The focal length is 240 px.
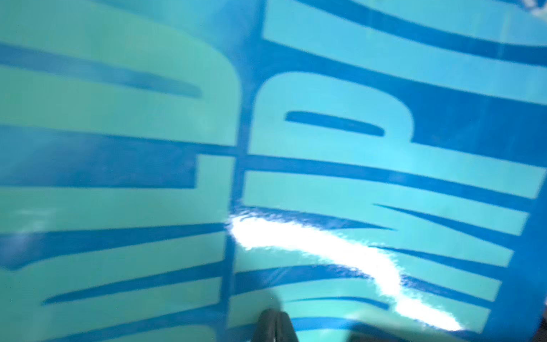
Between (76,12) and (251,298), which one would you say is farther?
(251,298)

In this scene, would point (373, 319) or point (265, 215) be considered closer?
point (265, 215)

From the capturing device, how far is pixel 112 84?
5.2 cm

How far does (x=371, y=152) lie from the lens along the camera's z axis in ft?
0.255

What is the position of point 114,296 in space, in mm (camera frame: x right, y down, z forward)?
(-43, 32, 64)

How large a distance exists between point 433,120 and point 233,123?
6.5 cm

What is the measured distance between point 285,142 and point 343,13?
0.034 metres

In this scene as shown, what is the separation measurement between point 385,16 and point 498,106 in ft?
0.165

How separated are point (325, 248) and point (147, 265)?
57 millimetres

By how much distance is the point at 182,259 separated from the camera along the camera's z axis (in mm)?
69

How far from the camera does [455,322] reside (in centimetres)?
10.6

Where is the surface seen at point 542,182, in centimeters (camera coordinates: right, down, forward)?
(9.9, 0.4, 8.8)

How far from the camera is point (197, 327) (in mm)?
78

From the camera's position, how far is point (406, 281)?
9.8cm

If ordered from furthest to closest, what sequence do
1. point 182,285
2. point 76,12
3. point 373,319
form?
point 373,319, point 182,285, point 76,12

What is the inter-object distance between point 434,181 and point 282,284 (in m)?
0.064

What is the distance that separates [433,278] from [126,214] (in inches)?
4.55

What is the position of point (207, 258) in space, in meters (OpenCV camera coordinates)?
(-0.020, 0.025, 0.072)

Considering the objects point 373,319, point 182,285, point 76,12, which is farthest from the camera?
point 373,319

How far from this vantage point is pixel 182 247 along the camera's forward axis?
6.8 cm

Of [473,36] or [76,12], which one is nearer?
[76,12]

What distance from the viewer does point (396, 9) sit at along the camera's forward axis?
0.220 feet

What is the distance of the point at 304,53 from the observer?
64 mm
